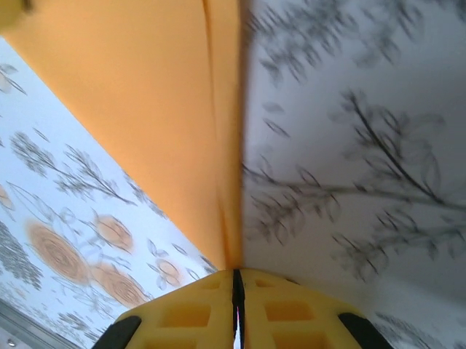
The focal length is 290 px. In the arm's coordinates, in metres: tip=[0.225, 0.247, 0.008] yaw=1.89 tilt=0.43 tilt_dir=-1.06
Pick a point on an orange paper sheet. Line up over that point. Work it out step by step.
Orange paper sheet: at (144, 70)
Where the gripper would land: (239, 280)
Error right in the picture ≈ -0.024 m
Error up in the picture ≈ 0.066 m
Picture right, in the arm's axes = (cos(yaw), sin(yaw)) = (cos(1.89), sin(1.89)) = (-0.314, 0.949)
Picture up, in the arm's axes = (-sin(yaw), cos(yaw)) = (-0.949, -0.314)
Move = error right * picture right + error up * picture up = -0.024 * (-0.314, 0.949) + 0.066 * (-0.949, -0.314) = (-0.055, -0.043) m
Target = tip + move = (0.225, 0.247) + (-0.055, -0.043) = (0.170, 0.204) m
Length of the move = sqrt((-0.055)^2 + (-0.043)^2) = 0.070 m
Lined up before the move (within 0.02 m)? 0.070 >= 0.02, so no
